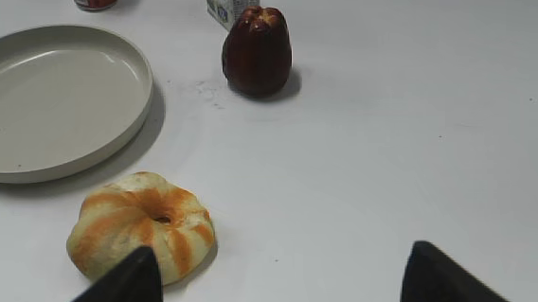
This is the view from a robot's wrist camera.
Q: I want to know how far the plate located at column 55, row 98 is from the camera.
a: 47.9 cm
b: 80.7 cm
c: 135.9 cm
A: a
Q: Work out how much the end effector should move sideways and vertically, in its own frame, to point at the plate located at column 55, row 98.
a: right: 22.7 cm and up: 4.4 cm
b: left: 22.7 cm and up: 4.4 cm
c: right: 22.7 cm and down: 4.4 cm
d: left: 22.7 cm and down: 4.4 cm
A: d
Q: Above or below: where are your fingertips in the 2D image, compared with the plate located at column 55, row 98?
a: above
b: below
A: b
